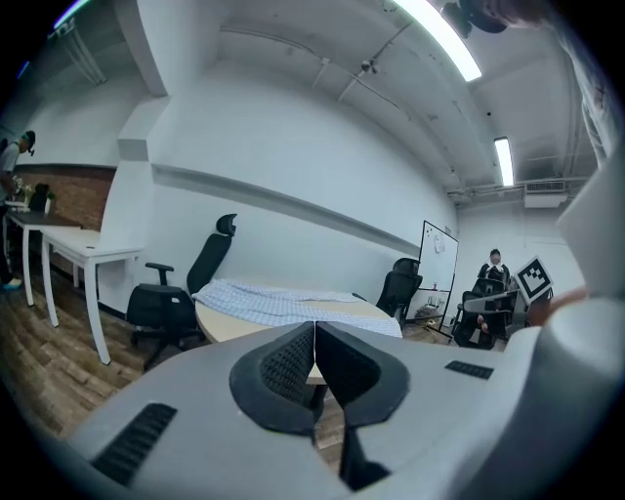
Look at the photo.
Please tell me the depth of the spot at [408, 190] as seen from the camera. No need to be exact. 208 centimetres.
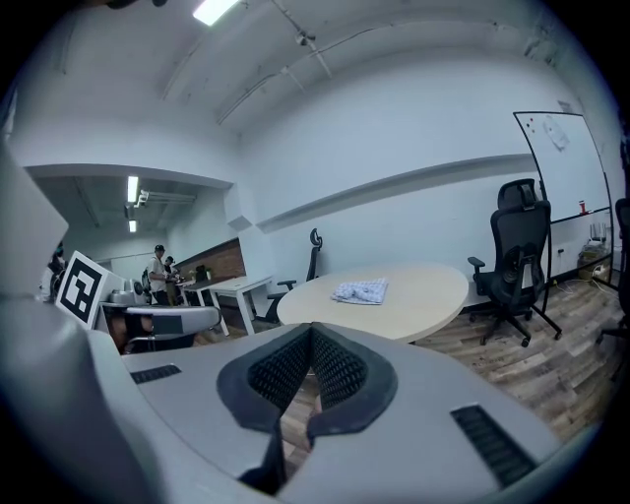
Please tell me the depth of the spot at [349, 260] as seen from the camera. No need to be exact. 161 centimetres.
